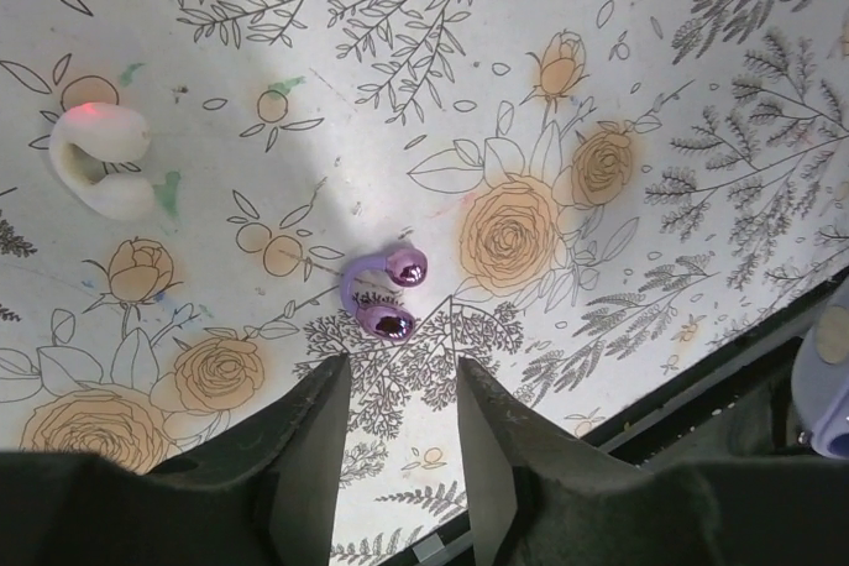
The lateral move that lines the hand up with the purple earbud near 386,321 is 0.5 centimeters left.
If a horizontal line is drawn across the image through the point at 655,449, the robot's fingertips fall above it.
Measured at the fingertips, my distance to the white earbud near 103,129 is 9.4 centimeters.
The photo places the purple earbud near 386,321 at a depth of 16.7 centimeters.
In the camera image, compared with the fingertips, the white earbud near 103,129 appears higher.
